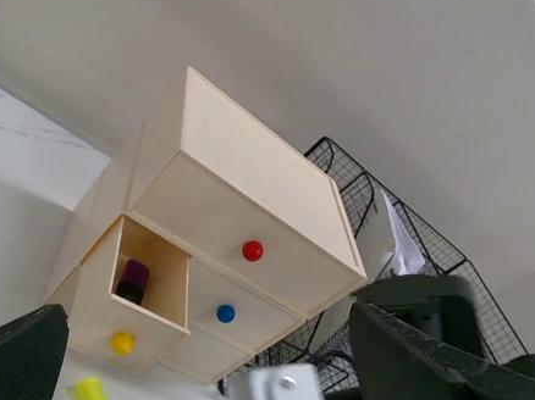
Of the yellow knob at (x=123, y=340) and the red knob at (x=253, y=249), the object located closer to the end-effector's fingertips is the yellow knob.
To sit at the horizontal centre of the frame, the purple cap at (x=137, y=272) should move right.
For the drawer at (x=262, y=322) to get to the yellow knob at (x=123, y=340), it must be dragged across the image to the left.
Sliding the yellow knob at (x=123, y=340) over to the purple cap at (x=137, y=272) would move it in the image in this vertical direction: up.
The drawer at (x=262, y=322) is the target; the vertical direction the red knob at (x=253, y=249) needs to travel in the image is down.
